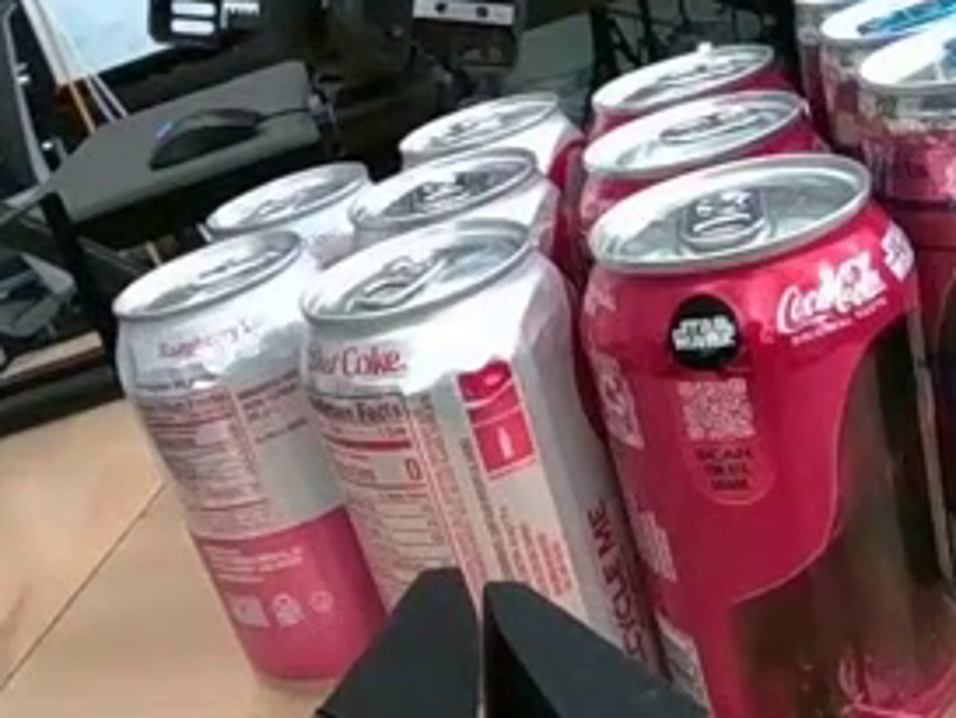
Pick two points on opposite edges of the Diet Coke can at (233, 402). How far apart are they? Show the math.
Real size ≈ 12.5 cm
Endpoints: (204, 251), (288, 677)
Size in pixels = sqrt((288 - 204)^2 + (677 - 251)^2) = 434 px
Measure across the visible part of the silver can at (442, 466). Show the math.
Real size ≈ 5.7 cm
Endpoints: (343, 493), (590, 428)
Size in pixels = sqrt((590 - 343)^2 + (493 - 428)^2) = 255 px
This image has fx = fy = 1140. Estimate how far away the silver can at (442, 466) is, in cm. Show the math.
Distance = focal length * real size / size in pixels = 1140 * 5.7 / 255 = 25.5 cm
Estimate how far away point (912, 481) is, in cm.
22.9
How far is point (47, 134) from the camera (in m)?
3.36
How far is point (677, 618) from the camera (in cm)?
24.8
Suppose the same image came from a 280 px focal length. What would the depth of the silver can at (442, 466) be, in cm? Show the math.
Distance = focal length * real size / size in pixels = 280 * 5.7 / 255 = 6.3 cm
